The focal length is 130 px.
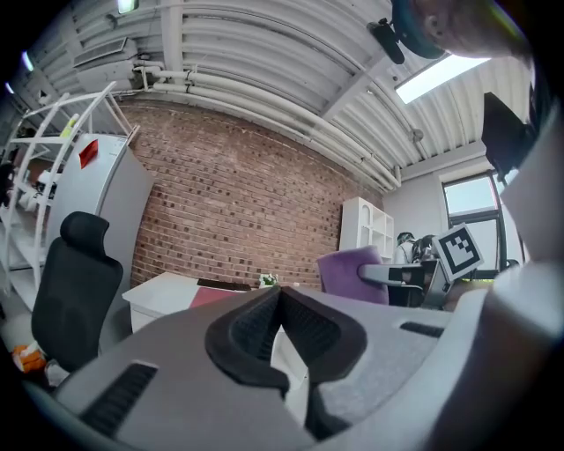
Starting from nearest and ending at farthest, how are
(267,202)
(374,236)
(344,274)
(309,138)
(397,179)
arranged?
(344,274), (267,202), (309,138), (374,236), (397,179)

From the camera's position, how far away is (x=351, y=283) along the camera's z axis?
0.209 metres

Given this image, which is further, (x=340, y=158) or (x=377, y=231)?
(x=340, y=158)

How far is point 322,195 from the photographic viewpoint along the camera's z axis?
1.663 metres

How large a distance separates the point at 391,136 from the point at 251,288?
2.828 metres

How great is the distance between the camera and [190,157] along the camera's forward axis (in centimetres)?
107.2

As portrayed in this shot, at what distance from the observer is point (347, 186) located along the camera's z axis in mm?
1910

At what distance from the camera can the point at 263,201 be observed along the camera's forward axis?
133.3cm

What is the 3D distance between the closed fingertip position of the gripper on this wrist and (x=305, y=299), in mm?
29

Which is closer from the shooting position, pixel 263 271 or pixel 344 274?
pixel 344 274

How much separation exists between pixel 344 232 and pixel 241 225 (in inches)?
49.00

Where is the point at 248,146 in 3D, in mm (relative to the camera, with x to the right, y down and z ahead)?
(-348, -854, 1328)

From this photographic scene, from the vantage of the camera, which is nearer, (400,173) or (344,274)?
(344,274)

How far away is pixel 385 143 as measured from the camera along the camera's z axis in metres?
1.602

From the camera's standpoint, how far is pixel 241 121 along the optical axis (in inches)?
51.93

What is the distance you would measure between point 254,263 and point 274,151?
1.262 m

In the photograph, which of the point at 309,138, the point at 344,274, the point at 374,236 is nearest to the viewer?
the point at 344,274

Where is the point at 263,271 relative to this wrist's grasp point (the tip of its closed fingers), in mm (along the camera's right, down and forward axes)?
(-179, 416, 1138)

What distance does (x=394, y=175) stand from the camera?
6.750 feet

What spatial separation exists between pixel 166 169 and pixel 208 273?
104.5 cm

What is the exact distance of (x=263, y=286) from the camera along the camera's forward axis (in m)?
1.081

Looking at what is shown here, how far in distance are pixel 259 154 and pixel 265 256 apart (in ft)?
3.618

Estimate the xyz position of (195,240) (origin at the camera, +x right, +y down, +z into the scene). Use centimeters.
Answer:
(-74.2, 15.0, 103.8)

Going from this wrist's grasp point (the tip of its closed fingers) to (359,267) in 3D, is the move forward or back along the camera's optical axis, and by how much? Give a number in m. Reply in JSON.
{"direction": "forward", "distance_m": 0.100}

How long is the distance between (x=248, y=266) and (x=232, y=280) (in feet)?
0.663

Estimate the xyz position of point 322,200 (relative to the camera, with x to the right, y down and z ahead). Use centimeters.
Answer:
(54.6, -30.2, 165.4)

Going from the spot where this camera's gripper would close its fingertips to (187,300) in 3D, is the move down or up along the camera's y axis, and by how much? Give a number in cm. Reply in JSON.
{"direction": "down", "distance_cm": 38.4}
